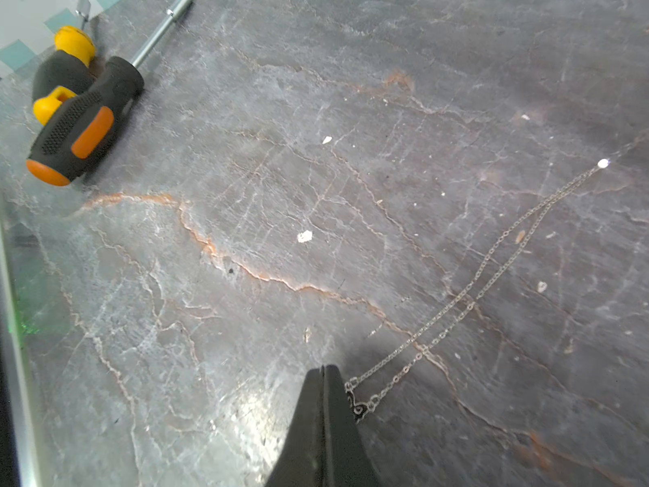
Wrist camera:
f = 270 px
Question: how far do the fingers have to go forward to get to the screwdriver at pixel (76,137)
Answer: 11.9 centimetres

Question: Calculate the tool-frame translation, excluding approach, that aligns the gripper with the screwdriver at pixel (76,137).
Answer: 16.1 centimetres to the left, 6.2 centimetres up

